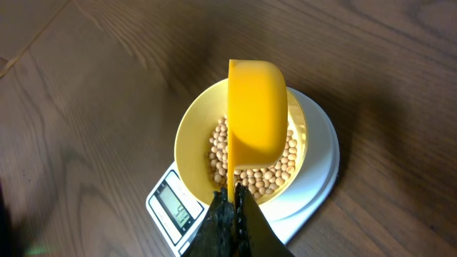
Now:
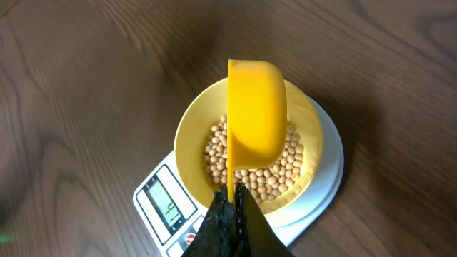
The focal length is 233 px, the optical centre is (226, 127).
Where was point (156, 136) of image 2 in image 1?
[164, 145]
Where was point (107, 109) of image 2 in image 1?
[119, 124]
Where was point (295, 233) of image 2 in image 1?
[297, 226]
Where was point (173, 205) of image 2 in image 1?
[182, 208]
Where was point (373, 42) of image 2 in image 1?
[362, 33]
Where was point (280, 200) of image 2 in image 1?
[276, 193]
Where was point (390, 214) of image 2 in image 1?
[391, 199]
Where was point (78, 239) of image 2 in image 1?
[101, 246]
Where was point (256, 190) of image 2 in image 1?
[254, 185]
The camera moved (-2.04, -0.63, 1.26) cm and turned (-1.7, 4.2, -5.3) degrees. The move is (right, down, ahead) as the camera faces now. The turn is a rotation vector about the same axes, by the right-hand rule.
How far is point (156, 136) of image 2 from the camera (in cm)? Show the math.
Match in image 1: (164, 145)
Lens distortion: small
With the camera's turn undone = (164, 145) rotated by (1.7, -4.2, 5.3) degrees = (144, 132)
Parallax in x = 144 - 156 = -12 px
Pixels from centre = 144 - 226 = -82 px
Depth = (focal length * move right - pixels from centre * move ahead) / parallax = (233 * (-2.04) - (-82) * 1.26) / (-12) = (-475.32 - (-103.32)) / (-12) = -372 / (-12) = 31.0 cm
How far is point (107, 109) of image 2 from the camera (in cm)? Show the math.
Match in image 1: (119, 124)
Lens distortion: small
With the camera's turn undone = (119, 124) rotated by (1.7, -4.2, 5.3) degrees = (99, 106)
Parallax in x = 99 - 107 = -8 px, too small to triangulate
Depth by eye: about 36.4 cm
